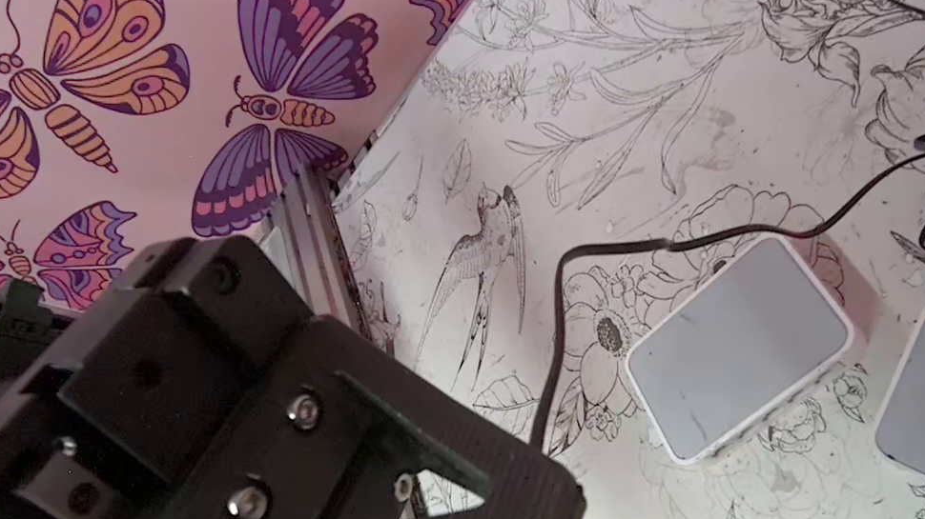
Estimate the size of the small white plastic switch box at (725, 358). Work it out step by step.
Actual size ≈ 10.4 cm
Endpoints: (649, 420), (820, 282)
Size in pixels = √((820 − 649)² + (420 − 282)²) = 220 px
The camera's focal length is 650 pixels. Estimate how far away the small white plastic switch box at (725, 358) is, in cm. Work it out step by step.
Depth = focal length × actual size ÷ size in pixels = 650 × 10.4 ÷ 220 = 30.7 cm
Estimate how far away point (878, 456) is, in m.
0.286
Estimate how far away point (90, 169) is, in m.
0.614
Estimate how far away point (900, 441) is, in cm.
26.2
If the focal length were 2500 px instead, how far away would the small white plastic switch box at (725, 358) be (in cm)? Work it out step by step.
Depth = focal length × actual size ÷ size in pixels = 2500 × 10.4 ÷ 220 = 118.2 cm
